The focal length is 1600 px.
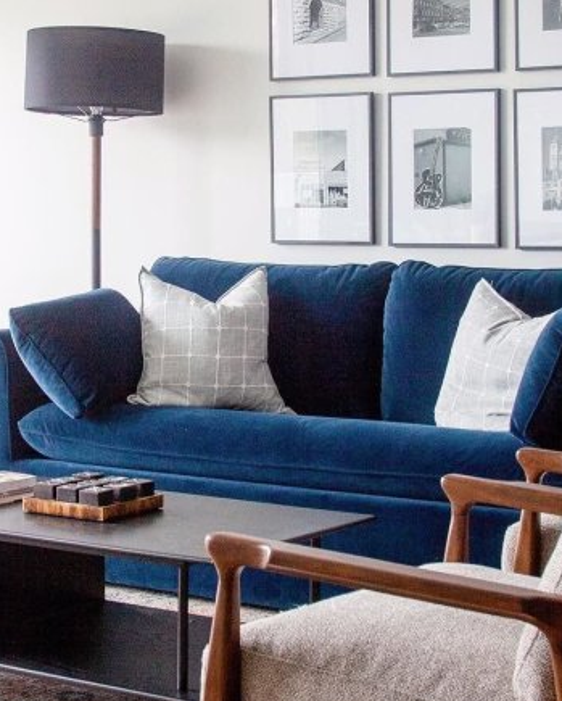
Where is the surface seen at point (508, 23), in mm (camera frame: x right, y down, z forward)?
(700, -1007, 4930)

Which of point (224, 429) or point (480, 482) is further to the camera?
point (224, 429)

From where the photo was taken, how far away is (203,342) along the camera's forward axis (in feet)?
15.9

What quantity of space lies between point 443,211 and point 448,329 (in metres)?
0.61

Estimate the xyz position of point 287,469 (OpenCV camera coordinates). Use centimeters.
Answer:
(2, 32, 430)

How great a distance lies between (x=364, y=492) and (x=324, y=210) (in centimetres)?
147

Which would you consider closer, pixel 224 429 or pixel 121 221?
pixel 224 429

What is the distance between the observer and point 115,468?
4.57 metres

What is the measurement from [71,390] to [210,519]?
52.7 inches

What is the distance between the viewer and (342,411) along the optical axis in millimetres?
4884

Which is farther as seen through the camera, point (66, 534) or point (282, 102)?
point (282, 102)

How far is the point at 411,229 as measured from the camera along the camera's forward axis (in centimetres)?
517

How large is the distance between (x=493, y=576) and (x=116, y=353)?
243cm

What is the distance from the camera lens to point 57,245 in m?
6.00

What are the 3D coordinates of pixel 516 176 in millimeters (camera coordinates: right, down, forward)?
(728, -539, 4936)

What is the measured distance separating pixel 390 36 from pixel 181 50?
86 centimetres

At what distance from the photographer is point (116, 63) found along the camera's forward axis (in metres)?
5.31

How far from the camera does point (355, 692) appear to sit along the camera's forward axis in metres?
2.09

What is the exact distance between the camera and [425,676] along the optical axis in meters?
2.04

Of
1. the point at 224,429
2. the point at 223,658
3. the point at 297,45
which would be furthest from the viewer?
the point at 297,45

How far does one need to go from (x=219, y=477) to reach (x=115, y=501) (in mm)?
977

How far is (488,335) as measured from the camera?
4.34 m

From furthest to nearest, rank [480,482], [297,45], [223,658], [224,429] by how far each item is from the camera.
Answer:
[297,45], [224,429], [480,482], [223,658]
